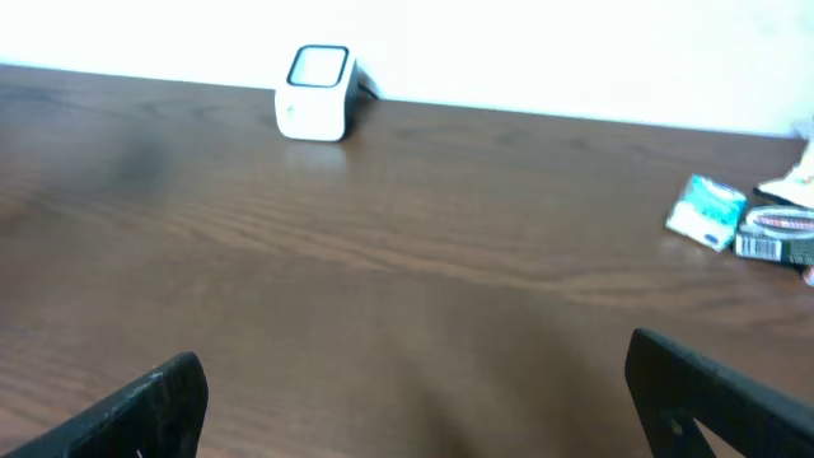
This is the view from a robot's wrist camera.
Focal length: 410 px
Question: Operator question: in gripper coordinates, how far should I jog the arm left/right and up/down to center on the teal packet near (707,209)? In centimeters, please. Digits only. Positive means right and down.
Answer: [+28.3, +7.2]

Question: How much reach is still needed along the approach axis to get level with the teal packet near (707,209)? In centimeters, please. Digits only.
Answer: 28.5

